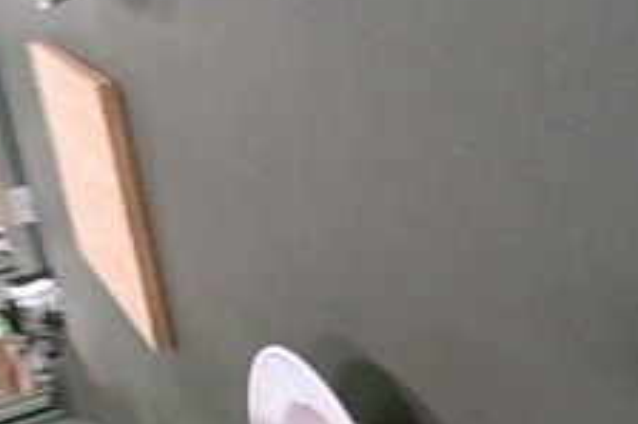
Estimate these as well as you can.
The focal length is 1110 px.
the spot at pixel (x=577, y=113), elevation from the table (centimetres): 0.0
